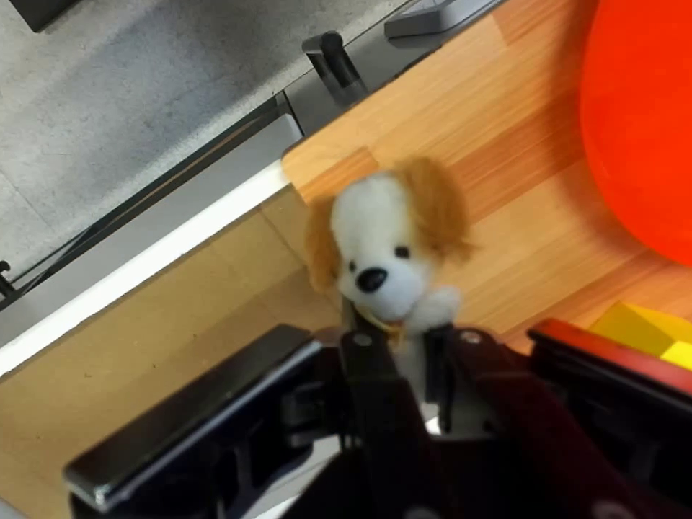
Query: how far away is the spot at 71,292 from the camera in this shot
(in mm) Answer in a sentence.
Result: The z-distance from the camera to the spot at 71,292 is 275 millimeters.
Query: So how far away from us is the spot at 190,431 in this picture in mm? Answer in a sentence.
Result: Measured from the camera, the spot at 190,431 is 93 millimeters away.
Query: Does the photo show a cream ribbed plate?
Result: no
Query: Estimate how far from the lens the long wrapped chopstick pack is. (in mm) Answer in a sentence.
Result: I can't find the long wrapped chopstick pack in this picture.
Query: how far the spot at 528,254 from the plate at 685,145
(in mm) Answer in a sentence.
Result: Going straight from the spot at 528,254 to the plate at 685,145 covers 76 millimeters.
